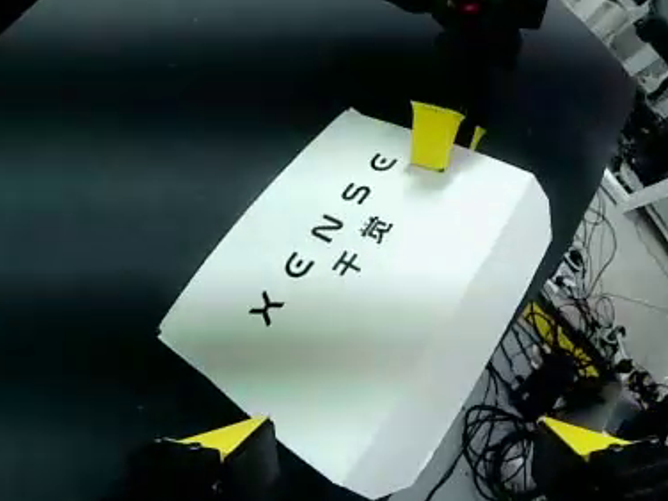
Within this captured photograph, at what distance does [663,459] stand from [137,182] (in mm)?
327

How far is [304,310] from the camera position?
17.7 cm

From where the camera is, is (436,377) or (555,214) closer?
(436,377)

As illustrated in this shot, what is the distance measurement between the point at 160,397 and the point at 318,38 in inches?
12.95

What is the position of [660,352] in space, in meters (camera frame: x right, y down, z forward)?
(1.470, 0.441, 1.186)

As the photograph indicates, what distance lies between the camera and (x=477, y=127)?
0.22 m

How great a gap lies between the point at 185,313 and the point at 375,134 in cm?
15.8

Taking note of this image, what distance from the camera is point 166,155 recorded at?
270 mm

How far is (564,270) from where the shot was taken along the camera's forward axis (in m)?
1.13

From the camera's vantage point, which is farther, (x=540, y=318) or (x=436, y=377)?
(x=540, y=318)

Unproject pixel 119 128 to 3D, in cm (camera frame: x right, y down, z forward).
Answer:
(-18.5, -10.5, 27.0)

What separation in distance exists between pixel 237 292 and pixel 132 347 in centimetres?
11.0

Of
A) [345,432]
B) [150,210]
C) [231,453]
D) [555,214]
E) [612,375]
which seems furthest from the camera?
[612,375]

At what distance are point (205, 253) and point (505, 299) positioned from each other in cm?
19.8

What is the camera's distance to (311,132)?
29.2cm

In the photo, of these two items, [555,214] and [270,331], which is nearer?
[270,331]

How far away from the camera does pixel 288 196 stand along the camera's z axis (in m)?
0.22

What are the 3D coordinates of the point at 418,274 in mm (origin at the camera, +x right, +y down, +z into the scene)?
(39, 11, 171)

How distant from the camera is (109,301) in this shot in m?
0.24

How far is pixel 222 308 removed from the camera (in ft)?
0.63

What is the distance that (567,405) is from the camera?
2.905 ft

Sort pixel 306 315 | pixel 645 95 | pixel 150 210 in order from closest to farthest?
pixel 306 315 → pixel 150 210 → pixel 645 95

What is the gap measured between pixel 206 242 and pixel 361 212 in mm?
122
